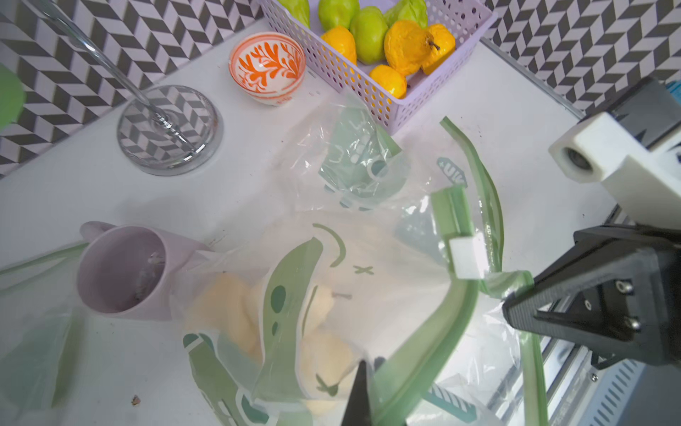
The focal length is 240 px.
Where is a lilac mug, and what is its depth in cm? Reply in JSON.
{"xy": [121, 273], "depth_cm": 28.6}
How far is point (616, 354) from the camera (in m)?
0.137
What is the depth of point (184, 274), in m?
0.268
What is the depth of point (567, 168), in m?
0.156
